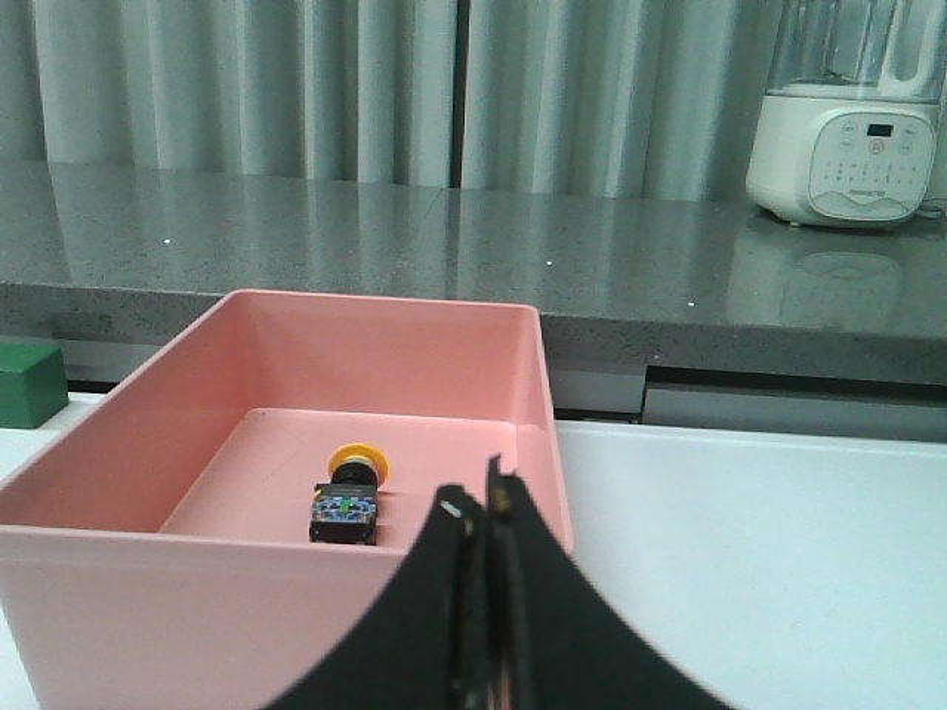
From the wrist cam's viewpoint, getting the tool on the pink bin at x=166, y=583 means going down.
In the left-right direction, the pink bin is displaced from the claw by 12.2 centimeters left.
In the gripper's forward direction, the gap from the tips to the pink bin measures 13.5 centimeters.
